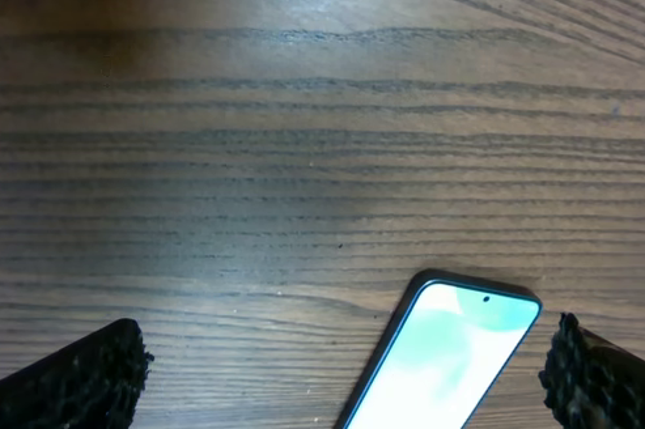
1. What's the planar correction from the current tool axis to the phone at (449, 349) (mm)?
48 millimeters to the right / 90 millimeters down
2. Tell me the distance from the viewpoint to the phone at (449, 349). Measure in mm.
approximately 211 millimeters
